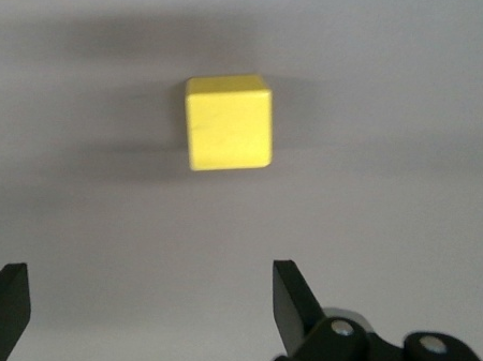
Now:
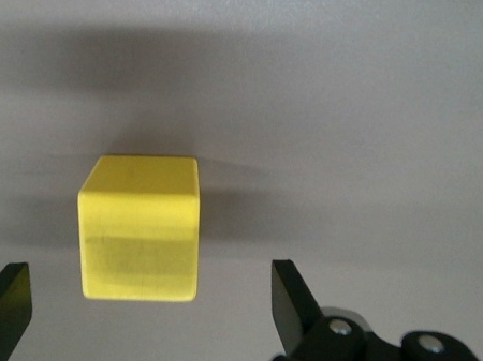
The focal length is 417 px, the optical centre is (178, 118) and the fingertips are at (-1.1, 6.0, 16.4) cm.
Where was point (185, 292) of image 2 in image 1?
[263, 160]
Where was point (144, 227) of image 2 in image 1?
[234, 114]
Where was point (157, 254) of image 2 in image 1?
[243, 133]
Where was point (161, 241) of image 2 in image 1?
[246, 123]
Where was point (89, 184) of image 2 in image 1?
[192, 91]
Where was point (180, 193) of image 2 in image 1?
[258, 89]
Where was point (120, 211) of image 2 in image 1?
[217, 105]
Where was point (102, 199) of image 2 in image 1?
[203, 98]
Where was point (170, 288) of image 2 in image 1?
[253, 157]
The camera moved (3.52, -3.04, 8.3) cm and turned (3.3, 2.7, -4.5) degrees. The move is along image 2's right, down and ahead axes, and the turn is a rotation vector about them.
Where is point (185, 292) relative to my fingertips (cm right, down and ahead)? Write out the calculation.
Same point in image 1: (263, 160)
Lens distortion: small
Corrected for the turn = (263, 160) rotated by (-3.3, -2.7, 4.5) degrees = (239, 190)
Disparity in y = 190 − 292 = -102 px
Pixels from centre = 190 − 118 = 72 px
Depth = (focal length × move down − pixels from centre × move ahead) ÷ disparity = (417 × (-3.04) − 72 × 8.3) ÷ (-102) = (-1267.68 − 597.6) ÷ (-102) = -1865.28 ÷ (-102) = 18.3 cm
Right of the camera = (x − centre x) × depth ÷ focal length = (185 − 178) × 18.3 ÷ 417 = 0.3 cm
Down from the camera = (y − centre y) × depth ÷ focal length = (292 − 118) × 18.3 ÷ 417 = 7.6 cm
From the fingertips = (right, down, depth) − fingertips = (0.3, 7.6, 18.3) − (-1.1, 6.0, 16.4) = (1.4, 1.6, 1.9) cm
Between the fingers? no
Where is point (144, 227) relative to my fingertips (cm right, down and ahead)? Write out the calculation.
Same point in image 1: (234, 114)
Lens distortion: small
Corrected for the turn = (234, 114) rotated by (-3.3, -2.7, 4.5) degrees = (213, 142)
Disparity in y = 142 − 227 = -85 px
Pixels from centre = 142 − 118 = 24 px
Depth = (focal length × move down − pixels from centre × move ahead) ÷ disparity = (417 × (-3.04) − 24 × 8.3) ÷ (-85) = (-1267.68 − 199.2) ÷ (-85) = -1466.88 ÷ (-85) = 17.3 cm
Right of the camera = (x − centre x) × depth ÷ focal length = (144 − 178) × 17.3 ÷ 417 = -1.4 cm
Down from the camera = (y − centre y) × depth ÷ focal length = (227 − 118) × 17.3 ÷ 417 = 4.5 cm
From the fingertips = (right, down, depth) − fingertips = (-1.4, 4.5, 17.3) − (-1.1, 6.0, 16.4) = (-0.3, -1.5, 0.9) cm
Between the fingers? maybe
